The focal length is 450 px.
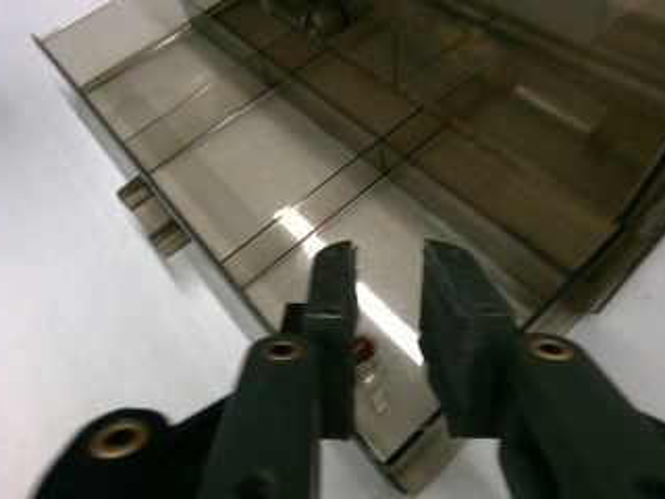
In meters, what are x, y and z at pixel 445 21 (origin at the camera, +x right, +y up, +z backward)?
(0.027, 0.053, -0.104)

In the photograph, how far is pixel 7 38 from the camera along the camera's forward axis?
26.5cm

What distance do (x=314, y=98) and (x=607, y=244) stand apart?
0.394 ft

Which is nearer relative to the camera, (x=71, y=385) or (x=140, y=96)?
(x=71, y=385)

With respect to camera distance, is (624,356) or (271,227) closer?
(624,356)

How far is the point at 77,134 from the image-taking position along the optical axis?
20.9 cm

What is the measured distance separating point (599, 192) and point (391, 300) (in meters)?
0.065

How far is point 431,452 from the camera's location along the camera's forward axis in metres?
0.114

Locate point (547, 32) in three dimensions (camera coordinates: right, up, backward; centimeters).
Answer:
(4.2, 4.2, -8.5)

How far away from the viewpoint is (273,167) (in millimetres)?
176

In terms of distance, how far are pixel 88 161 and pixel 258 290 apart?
4.25 inches

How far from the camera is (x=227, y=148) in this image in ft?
0.609

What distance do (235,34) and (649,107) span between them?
0.576 ft

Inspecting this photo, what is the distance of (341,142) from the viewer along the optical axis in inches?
6.99

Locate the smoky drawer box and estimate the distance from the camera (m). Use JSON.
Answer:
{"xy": [408, 136], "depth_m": 0.160}

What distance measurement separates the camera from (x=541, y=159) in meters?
0.106

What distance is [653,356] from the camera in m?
0.120

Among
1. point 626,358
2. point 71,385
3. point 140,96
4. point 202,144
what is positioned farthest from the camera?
point 140,96
